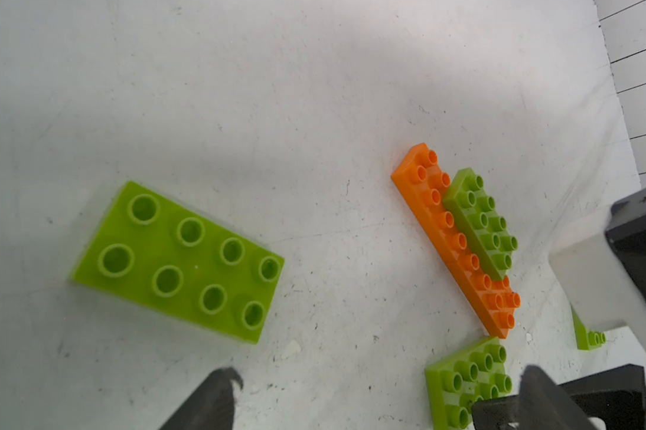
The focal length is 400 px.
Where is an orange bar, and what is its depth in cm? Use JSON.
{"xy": [421, 181], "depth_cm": 23.3}
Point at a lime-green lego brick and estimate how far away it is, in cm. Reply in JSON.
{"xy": [162, 258], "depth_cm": 12.9}
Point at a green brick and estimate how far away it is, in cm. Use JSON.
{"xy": [469, 204], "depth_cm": 23.8}
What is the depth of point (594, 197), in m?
0.483
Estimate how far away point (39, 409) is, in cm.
10.8
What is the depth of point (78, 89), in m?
0.132
